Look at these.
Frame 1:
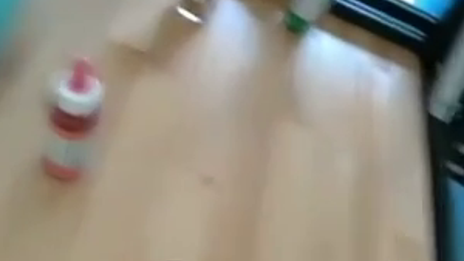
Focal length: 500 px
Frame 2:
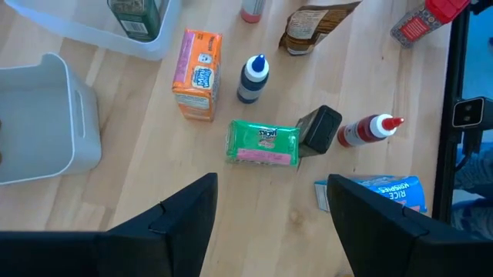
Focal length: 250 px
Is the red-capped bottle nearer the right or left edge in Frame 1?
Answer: left
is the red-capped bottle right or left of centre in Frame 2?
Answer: right
